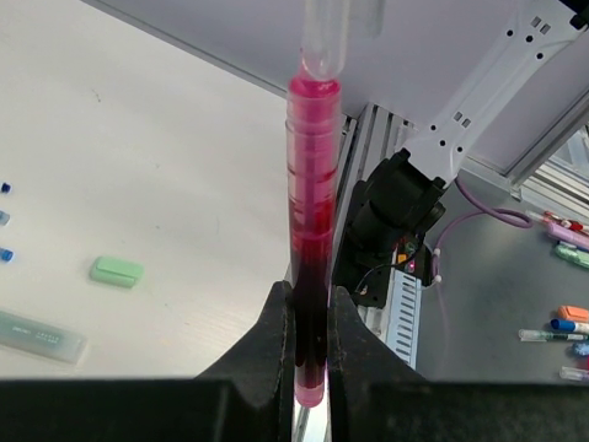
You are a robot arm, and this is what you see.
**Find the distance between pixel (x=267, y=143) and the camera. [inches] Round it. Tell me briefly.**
Somewhere near 27in.

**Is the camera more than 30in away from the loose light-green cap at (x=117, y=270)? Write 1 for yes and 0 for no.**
0

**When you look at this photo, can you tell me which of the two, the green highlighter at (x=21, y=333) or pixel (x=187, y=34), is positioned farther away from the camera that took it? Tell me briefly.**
I think pixel (x=187, y=34).

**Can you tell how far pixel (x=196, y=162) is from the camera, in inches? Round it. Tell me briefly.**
Approximately 24in.

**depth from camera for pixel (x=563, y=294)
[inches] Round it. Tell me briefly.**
Approximately 28in.

